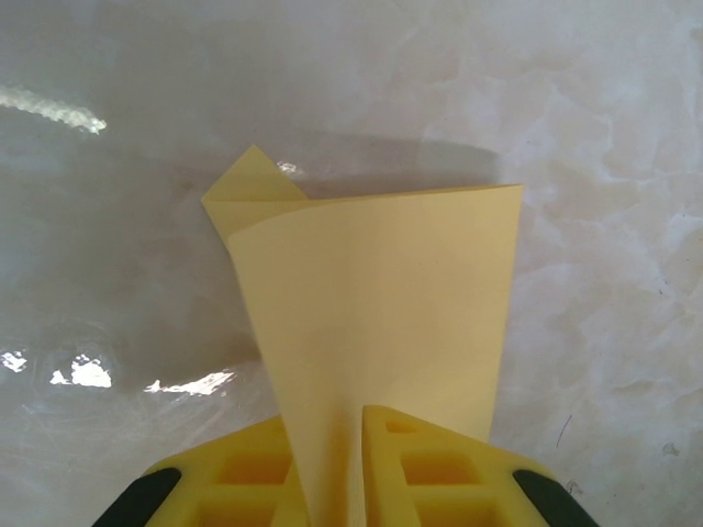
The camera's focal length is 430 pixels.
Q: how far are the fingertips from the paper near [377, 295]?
My estimate: 3.3 centimetres.
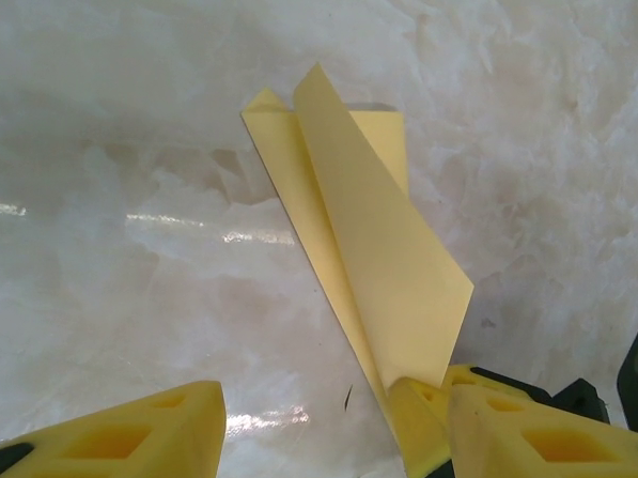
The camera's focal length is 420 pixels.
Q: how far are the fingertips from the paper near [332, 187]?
My estimate: 8.9 centimetres.
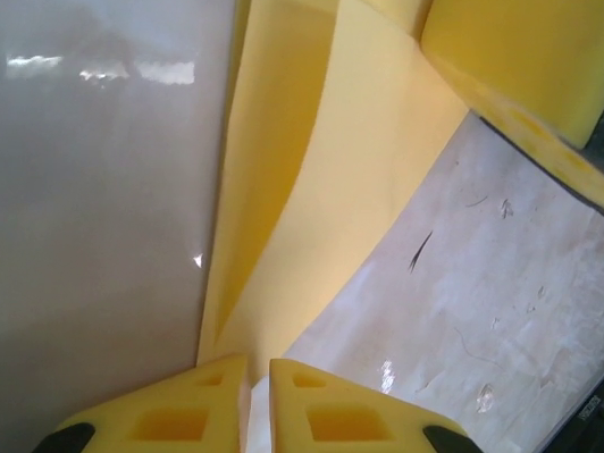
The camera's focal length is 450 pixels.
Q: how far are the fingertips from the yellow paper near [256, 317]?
My estimate: 1.4 centimetres.
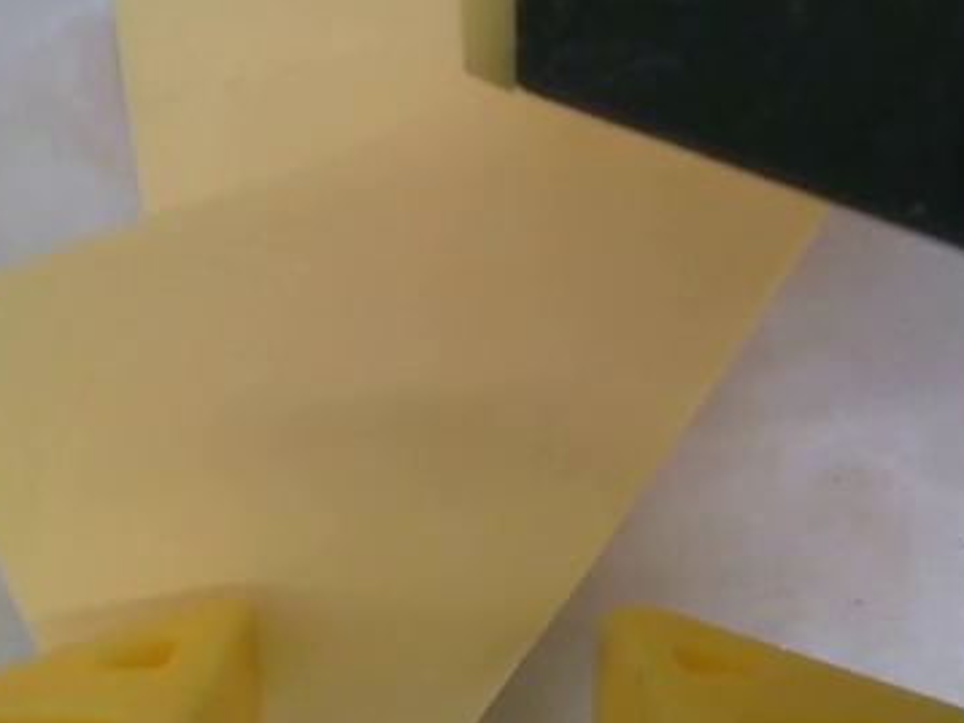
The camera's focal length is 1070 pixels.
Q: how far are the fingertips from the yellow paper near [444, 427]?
My estimate: 2.5 centimetres.
